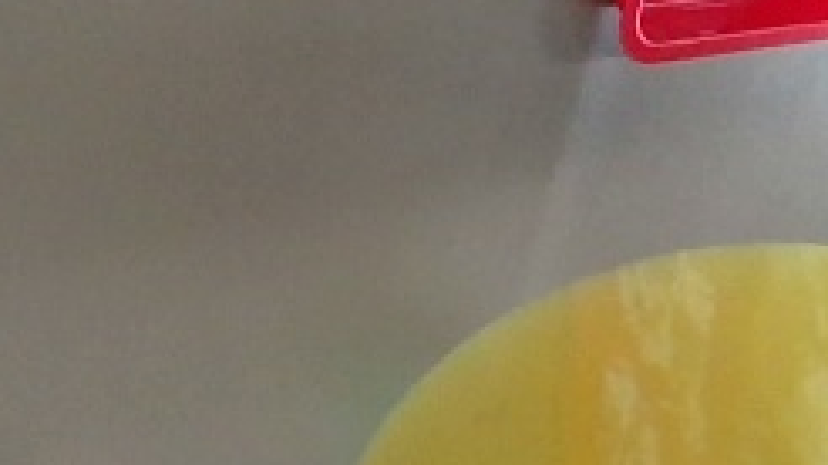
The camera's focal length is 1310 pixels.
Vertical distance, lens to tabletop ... 49.2cm
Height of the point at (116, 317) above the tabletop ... 0.0cm
